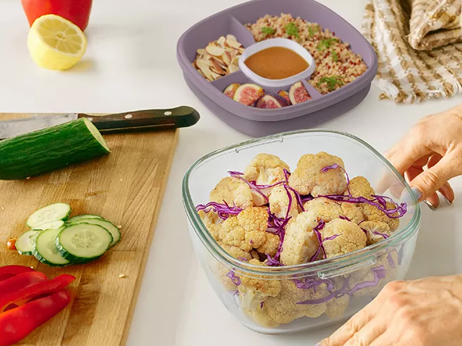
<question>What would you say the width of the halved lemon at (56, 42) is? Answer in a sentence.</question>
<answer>To fit around the halved lemon at (56, 42), the fingers should spread 0.060 metres.</answer>
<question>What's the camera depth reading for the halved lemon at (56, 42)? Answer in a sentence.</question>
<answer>The distance between the camera and the halved lemon at (56, 42) comes out to 1.132 metres.</answer>
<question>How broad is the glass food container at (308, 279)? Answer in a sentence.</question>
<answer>The width of the glass food container at (308, 279) is 0.174 metres.</answer>
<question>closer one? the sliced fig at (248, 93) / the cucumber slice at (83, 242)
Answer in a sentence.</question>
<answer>Weighing the sliced fig at (248, 93) against the cucumber slice at (83, 242) for camera distance, the nearer is the cucumber slice.</answer>
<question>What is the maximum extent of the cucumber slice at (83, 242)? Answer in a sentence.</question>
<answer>Based on the photo, the length of the cucumber slice at (83, 242) is estimated at 0.049 metres.</answer>
